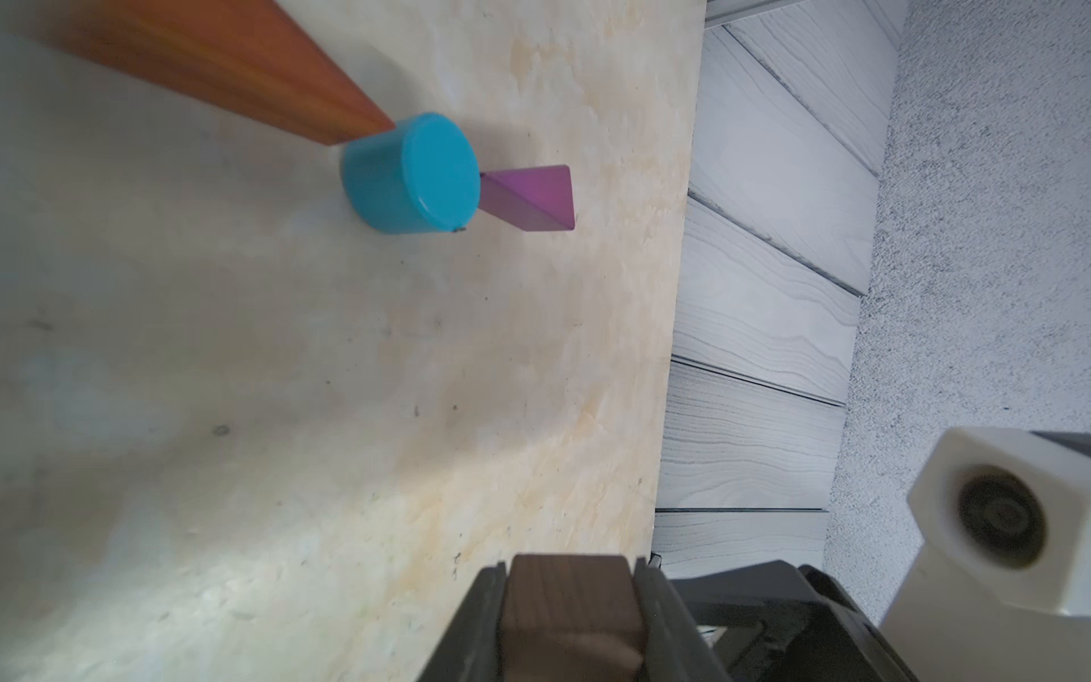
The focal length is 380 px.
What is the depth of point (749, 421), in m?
0.524
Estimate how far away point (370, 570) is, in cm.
13.5
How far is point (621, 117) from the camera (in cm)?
28.3
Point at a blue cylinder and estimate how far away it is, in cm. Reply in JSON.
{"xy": [411, 176], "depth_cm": 9.4}
